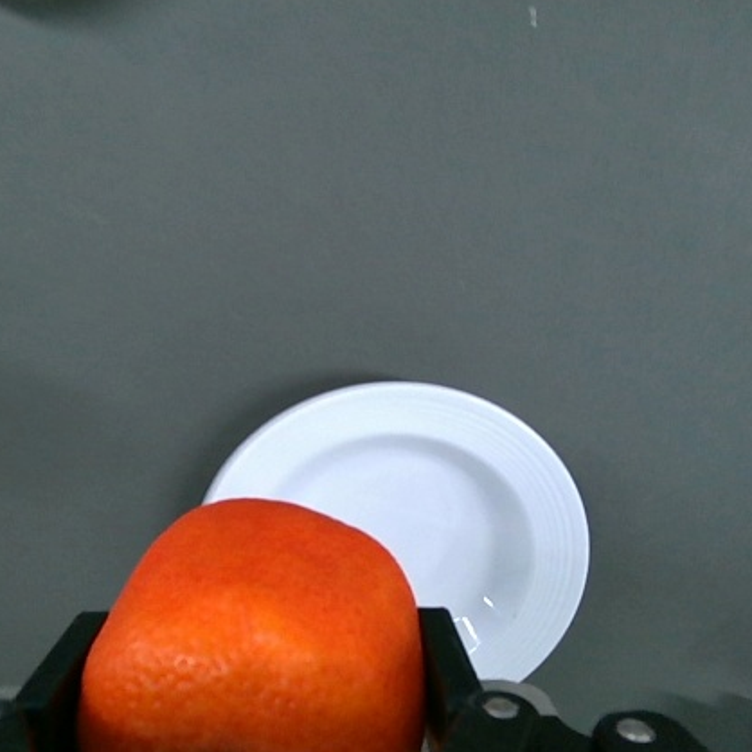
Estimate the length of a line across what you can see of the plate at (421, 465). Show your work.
True size: about 20.0 cm
Opposite edges: (287, 411), (581, 600)
Size in the image = sqrt((581 - 287)^2 + (600 - 411)^2) = 350 px
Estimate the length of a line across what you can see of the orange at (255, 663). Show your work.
True size: about 6.2 cm
Opposite edges: (87, 663), (421, 663)
Size in the image = 421 - 87 = 334 px
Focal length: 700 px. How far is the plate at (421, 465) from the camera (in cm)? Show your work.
Depth = focal length * true size / size in the image = 700 * 20.0 / 350 = 40.0 cm
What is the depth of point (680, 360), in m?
0.386
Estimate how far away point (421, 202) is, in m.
0.362
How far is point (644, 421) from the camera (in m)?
0.397
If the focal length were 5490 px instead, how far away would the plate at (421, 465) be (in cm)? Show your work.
Depth = focal length * true size / size in the image = 5490 * 20.0 / 350 = 313.7 cm
